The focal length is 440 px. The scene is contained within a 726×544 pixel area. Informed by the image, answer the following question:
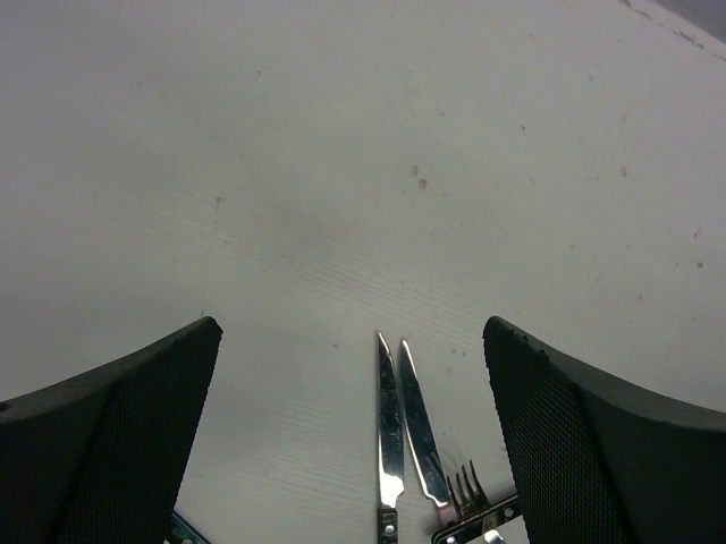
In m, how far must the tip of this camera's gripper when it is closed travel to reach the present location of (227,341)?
0.162

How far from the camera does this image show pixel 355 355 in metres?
0.305

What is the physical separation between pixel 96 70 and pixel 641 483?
1.123ft

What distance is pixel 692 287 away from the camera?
1.237 feet

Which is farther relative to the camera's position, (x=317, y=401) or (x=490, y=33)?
(x=490, y=33)

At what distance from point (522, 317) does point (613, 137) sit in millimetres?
175

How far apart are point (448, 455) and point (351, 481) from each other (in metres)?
0.072

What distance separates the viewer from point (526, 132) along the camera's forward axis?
34.8 centimetres

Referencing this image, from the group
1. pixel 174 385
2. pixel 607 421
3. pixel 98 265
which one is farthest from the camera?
pixel 98 265

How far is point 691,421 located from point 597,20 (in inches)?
16.34

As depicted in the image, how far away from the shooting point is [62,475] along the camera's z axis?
0.254 feet

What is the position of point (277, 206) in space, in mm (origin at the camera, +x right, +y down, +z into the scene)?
(-63, -46, 299)

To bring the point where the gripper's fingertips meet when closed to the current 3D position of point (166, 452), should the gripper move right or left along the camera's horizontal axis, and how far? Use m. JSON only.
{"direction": "left", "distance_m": 0.045}

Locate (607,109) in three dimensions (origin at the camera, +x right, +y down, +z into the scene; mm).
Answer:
(199, -140, 367)

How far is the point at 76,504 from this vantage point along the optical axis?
0.265ft

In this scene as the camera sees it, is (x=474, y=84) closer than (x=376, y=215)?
No

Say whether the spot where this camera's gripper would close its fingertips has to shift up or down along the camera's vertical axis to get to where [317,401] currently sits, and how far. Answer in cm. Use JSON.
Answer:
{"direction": "down", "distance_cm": 6.0}

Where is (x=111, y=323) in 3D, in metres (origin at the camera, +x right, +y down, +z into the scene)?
(-0.159, 0.030, 0.270)

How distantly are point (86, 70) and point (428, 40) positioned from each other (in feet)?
0.772

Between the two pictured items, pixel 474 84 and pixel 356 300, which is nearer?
pixel 356 300

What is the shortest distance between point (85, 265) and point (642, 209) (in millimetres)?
420

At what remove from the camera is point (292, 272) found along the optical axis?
0.298 metres

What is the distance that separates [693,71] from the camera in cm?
39.2

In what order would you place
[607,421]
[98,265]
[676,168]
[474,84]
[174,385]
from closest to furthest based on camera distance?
1. [607,421]
2. [174,385]
3. [98,265]
4. [474,84]
5. [676,168]

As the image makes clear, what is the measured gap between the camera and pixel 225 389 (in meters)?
0.284

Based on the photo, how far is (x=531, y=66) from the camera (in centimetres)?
35.2

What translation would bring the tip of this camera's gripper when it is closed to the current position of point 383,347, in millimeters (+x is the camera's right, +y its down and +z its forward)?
(18, 26, 161)
